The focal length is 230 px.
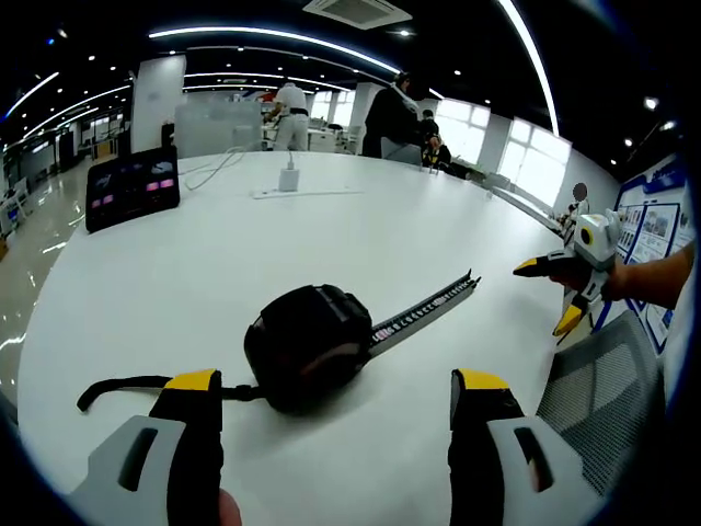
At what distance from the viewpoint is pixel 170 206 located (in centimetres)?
35.5

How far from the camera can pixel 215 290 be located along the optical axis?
0.226 metres

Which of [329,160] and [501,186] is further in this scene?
[501,186]

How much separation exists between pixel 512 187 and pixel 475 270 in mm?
4926

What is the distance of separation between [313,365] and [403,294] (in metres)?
0.195

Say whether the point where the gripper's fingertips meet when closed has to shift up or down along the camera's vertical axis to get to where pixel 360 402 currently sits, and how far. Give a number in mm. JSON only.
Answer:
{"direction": "down", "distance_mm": 51}

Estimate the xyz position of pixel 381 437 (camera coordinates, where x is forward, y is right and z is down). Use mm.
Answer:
(139, 28, 130)

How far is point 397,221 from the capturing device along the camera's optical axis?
486 millimetres

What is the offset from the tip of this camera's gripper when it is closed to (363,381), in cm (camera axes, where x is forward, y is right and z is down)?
(6.4, 1.2, 4.0)

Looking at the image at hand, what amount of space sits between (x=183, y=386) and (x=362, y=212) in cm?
46.6

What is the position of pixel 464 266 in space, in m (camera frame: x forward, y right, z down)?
(0.386, 0.222, 0.001)

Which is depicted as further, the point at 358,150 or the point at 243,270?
the point at 358,150

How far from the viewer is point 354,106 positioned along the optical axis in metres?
5.123

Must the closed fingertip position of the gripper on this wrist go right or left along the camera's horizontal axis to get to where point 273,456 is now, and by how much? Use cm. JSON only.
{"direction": "left", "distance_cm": 5.2}

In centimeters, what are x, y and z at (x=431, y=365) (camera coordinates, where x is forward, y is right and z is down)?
(20.3, 8.6, 9.9)

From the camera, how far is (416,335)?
233mm

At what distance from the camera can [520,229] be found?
80.1 centimetres

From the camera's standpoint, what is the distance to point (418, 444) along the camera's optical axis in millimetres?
135

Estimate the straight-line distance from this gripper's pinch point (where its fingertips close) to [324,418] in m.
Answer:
0.066

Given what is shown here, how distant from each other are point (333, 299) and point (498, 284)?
1.214 ft

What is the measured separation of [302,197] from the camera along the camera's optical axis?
0.499 metres

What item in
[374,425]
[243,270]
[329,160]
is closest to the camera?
[374,425]

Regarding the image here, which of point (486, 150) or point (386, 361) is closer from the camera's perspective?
point (386, 361)

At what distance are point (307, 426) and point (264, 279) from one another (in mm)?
171

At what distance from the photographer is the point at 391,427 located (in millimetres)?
146

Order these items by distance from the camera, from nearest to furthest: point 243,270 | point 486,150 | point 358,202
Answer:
point 243,270 < point 358,202 < point 486,150

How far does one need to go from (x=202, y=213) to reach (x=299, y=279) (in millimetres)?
256
